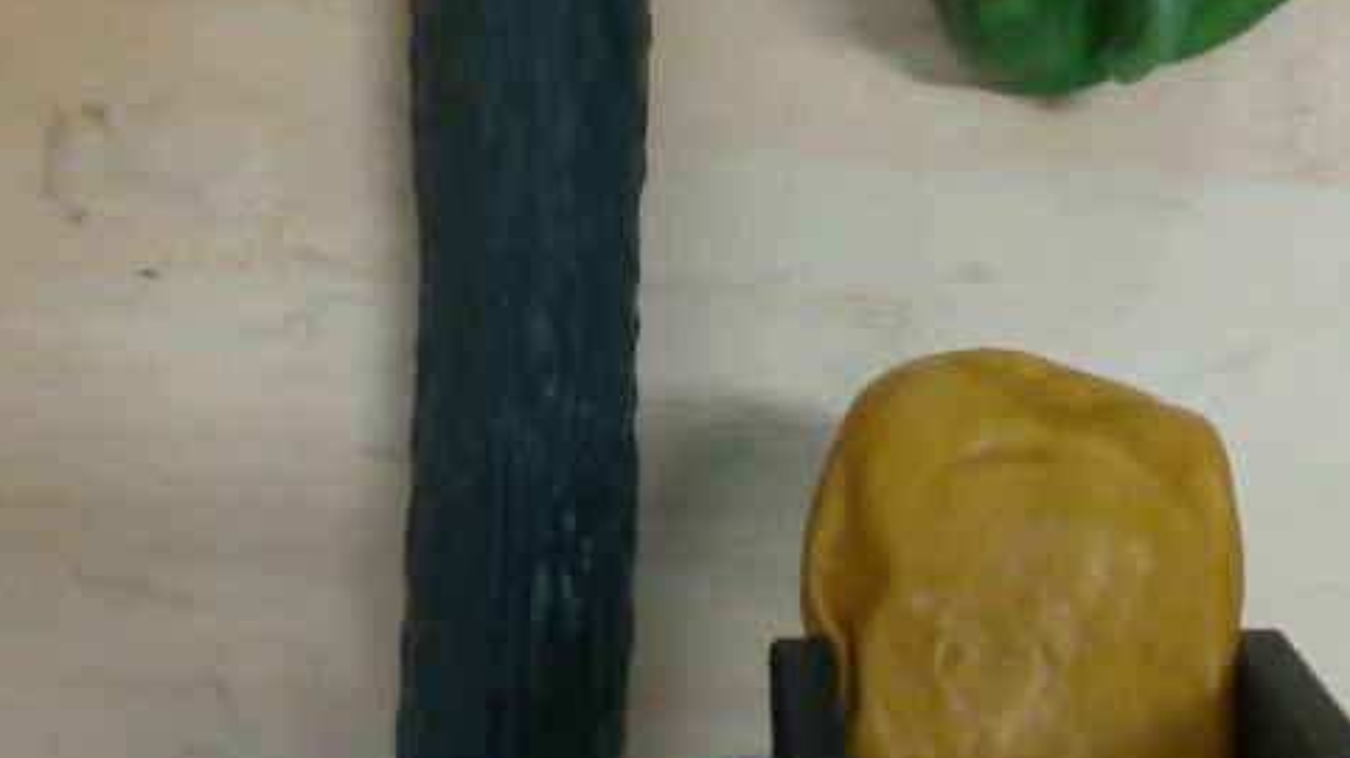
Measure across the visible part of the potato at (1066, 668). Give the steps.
Real size ≈ 4.2 cm
Edge pixels: (839, 658), (1232, 676)
Size in pixels = √((1232 - 839)² + (676 - 658)²) = 393 px
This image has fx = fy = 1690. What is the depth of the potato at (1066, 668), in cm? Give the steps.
Distance from the camera = focal length · real size / size in pixels = 1690 · 4.2 / 393 = 18.1 cm
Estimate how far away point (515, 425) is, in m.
0.254
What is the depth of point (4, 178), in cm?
29.4
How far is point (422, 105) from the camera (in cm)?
27.0
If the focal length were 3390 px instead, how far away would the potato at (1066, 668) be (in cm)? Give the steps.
Distance from the camera = focal length · real size / size in pixels = 3390 · 4.2 / 393 = 36.2 cm
